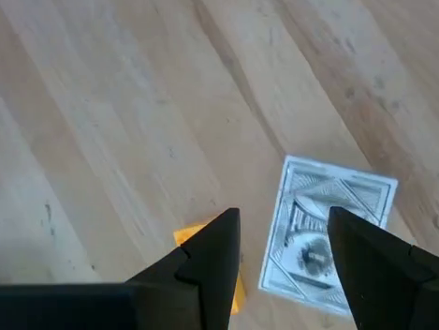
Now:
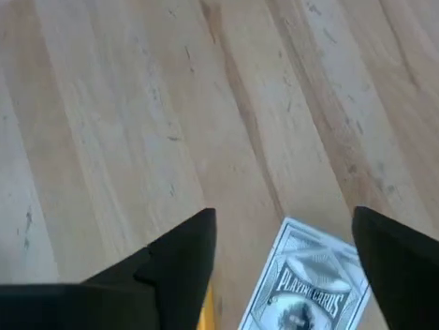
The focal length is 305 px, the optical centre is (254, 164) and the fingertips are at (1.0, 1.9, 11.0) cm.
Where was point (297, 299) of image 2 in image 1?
[313, 235]
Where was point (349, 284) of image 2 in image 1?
[364, 211]
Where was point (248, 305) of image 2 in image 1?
[266, 249]
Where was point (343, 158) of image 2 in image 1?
[338, 82]
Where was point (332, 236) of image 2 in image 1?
[338, 166]
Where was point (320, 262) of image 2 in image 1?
[330, 195]
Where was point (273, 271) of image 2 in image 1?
[284, 212]
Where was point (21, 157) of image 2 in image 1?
[26, 153]
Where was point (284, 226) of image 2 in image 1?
[286, 165]
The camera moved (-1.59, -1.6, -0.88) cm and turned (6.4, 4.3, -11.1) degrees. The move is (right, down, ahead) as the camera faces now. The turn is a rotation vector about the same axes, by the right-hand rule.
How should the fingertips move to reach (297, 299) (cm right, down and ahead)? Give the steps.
Same point in image 1: (313, 235)
Lens distortion: small
Corrected for the turn = (313, 235) rotated by (-6.4, -4.3, 11.1) degrees = (273, 279)
Shift in x = 273 - 297 = -24 px
Pixels from centre = 273 - 254 = 19 px
Depth = (focal length * move right - pixels from centre * move ahead) / shift = (305 * (-1.59) - 19 * (-0.88)) / (-24) = (-484.95 - (-16.72)) / (-24) = -468.23 / (-24) = 19.5 cm
Right of the camera = (x - centre x) * depth / focal length = (297 - 254) * 19.5 / 305 = 2.7 cm
Down from the camera = (y - centre y) * depth / focal length = (299 - 164) * 19.5 / 305 = 8.6 cm
From the fingertips = (right, down, depth) - fingertips = (2.7, 8.6, 19.5) - (1.0, 1.9, 11.0) = (1.7, 6.7, 8.5) cm
Between the fingers? no
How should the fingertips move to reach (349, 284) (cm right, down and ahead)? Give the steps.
Same point in image 1: (364, 211)
Lens distortion: small
Corrected for the turn = (364, 211) rotated by (-6.4, -4.3, 11.1) degrees = (327, 263)
Shift in x = 327 - 349 = -22 px
Pixels from centre = 327 - 254 = 73 px
Depth = (focal length * move right - pixels from centre * move ahead) / shift = (305 * (-1.59) - 73 * (-0.88)) / (-22) = (-484.95 - (-64.24)) / (-22) = -420.71 / (-22) = 19.1 cm
Right of the camera = (x - centre x) * depth / focal length = (349 - 254) * 19.1 / 305 = 5.9 cm
Down from the camera = (y - centre y) * depth / focal length = (284 - 164) * 19.1 / 305 = 7.5 cm
From the fingertips = (right, down, depth) - fingertips = (5.9, 7.5, 19.1) - (1.0, 1.9, 11.0) = (4.9, 5.6, 8.1) cm
Between the fingers? no
